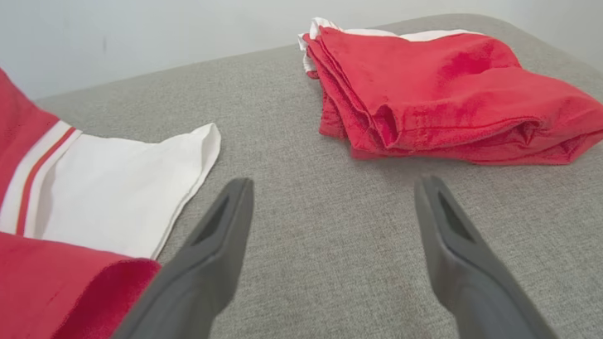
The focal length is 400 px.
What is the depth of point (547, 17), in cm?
65.8
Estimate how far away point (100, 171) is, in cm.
25.7
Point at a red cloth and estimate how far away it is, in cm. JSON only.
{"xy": [412, 112], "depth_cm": 19.5}
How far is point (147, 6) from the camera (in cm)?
51.5
